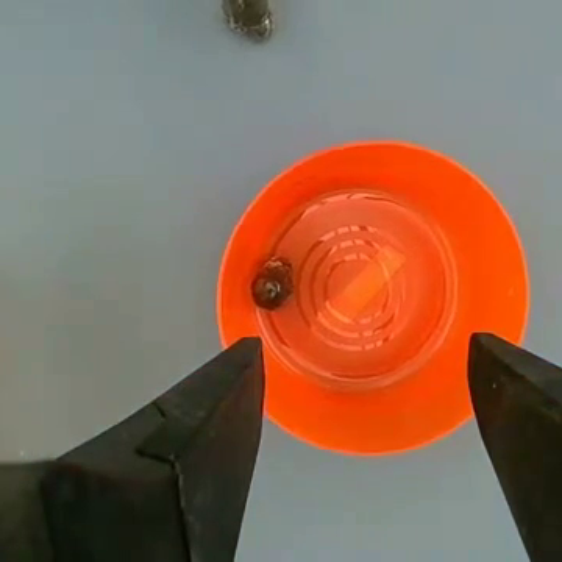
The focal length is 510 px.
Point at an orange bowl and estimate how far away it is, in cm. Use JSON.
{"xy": [389, 228], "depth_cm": 22.8}
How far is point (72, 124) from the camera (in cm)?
21.4
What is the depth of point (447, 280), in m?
0.23
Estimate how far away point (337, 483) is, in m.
0.24
